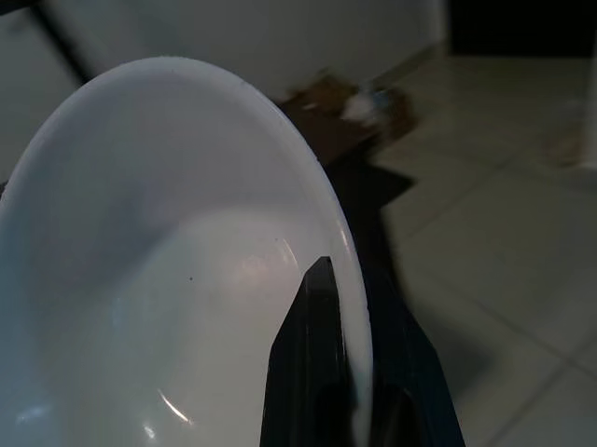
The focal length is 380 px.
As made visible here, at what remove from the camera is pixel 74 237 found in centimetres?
13.6

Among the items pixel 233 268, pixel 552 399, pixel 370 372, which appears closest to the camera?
pixel 370 372

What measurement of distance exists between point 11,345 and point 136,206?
0.220ft

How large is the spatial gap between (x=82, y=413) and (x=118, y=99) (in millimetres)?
107

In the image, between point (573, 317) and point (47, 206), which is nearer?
point (47, 206)

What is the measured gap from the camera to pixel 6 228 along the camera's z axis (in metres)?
0.13

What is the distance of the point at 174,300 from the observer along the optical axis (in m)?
0.13

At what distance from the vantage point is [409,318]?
0.08 meters

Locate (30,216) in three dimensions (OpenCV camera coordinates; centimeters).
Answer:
(-9.2, -0.1, 12.8)

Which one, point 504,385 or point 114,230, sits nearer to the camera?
point 114,230

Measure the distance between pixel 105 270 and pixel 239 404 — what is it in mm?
70

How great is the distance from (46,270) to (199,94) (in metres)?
0.10

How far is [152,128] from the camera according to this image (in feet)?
0.36

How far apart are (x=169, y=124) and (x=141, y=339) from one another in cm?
7.7

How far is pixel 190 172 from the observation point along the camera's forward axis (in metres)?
0.12

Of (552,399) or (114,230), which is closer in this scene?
(114,230)

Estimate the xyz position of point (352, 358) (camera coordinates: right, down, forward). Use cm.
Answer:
(0.9, 2.5, 6.8)

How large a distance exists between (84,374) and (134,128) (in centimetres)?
9.0

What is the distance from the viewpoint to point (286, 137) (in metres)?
0.08

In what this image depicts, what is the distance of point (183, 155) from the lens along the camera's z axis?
0.12 meters

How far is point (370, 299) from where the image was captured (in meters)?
0.08

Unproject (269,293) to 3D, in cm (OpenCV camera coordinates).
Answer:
(-0.9, 2.2, 11.3)

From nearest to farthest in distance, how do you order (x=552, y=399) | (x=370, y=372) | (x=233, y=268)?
1. (x=370, y=372)
2. (x=233, y=268)
3. (x=552, y=399)
